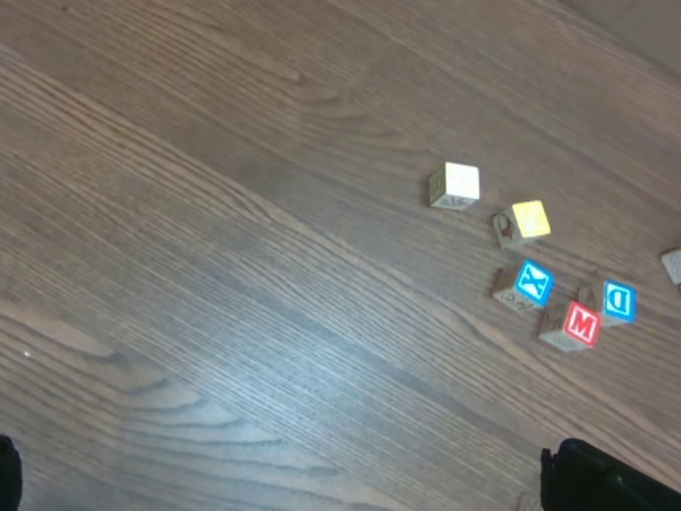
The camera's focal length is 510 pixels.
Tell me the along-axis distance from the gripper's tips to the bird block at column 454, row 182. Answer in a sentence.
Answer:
Looking down the gripper's axis, the fingertips are behind the bird block at column 454, row 182 by 346 millimeters.
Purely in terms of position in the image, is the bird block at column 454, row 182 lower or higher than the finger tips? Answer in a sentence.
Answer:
In the image, the bird block at column 454, row 182 appears higher than the finger tips.
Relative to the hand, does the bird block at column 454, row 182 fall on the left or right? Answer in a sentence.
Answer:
To reach the bird block at column 454, row 182, the hand has to go right.
